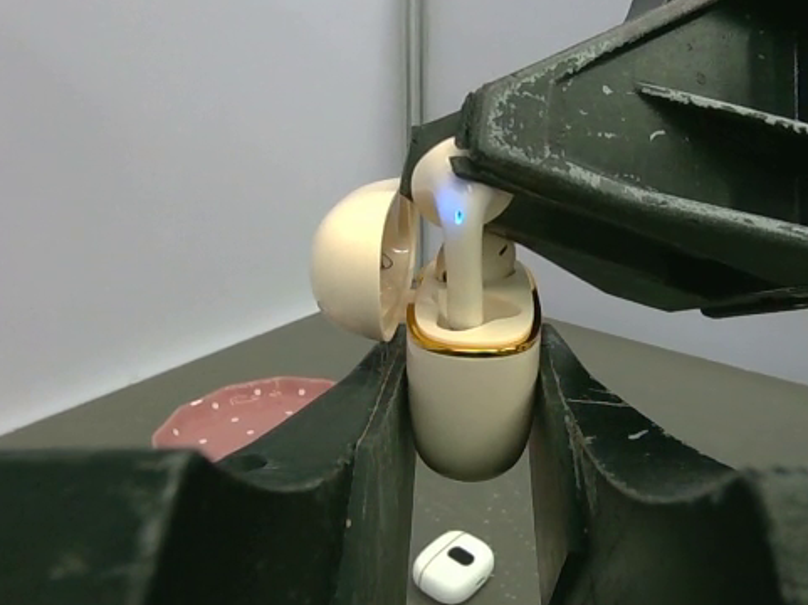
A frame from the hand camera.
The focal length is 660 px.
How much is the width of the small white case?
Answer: Around 1.9 in
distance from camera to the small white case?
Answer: Around 17.0 in
